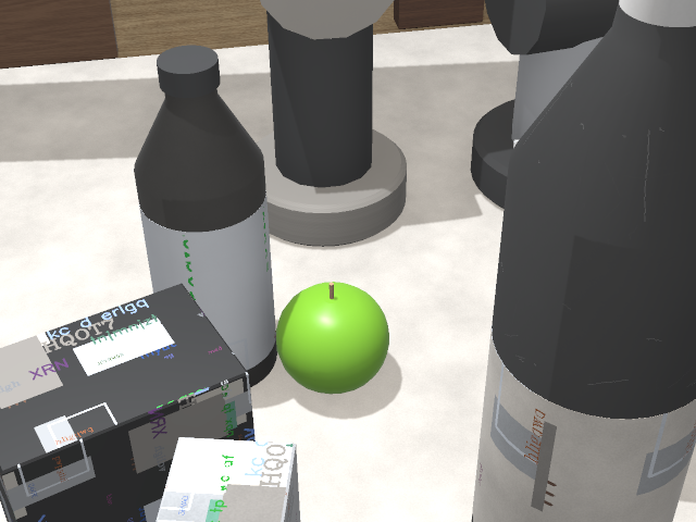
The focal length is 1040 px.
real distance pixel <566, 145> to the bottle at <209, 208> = 23.1 cm
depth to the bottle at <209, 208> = 52.3 cm
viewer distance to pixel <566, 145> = 34.1 cm
